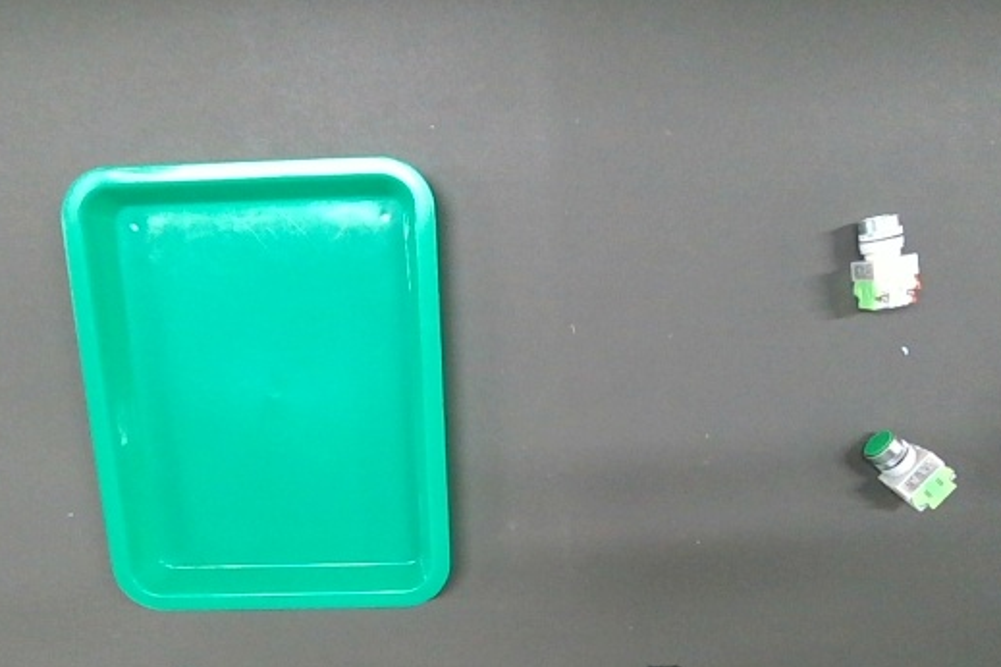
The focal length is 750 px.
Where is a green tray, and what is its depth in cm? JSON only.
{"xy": [255, 297], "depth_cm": 55.7}
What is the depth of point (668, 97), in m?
0.521
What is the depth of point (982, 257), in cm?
54.0
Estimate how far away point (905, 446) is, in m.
0.547
